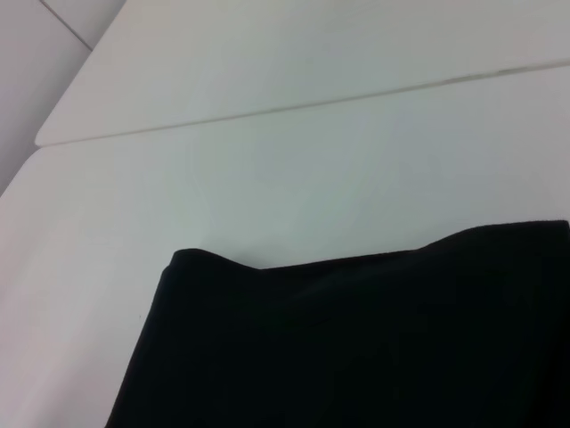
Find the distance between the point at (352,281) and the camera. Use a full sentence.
The distance between the lens and the point at (352,281) is 27.9 cm.
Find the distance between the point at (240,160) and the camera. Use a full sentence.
The distance between the lens and the point at (240,160) is 41.7 cm.
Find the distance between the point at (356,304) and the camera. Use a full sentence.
The distance between the lens and the point at (356,304) is 26.9 cm.
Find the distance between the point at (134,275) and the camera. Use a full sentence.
The distance between the lens and the point at (134,275) is 40.7 cm.
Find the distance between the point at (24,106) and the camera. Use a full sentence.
The distance between the lens and the point at (24,106) is 72.3 cm.
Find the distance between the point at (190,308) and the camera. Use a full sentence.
The distance between the lens and the point at (190,308) is 32.1 cm.
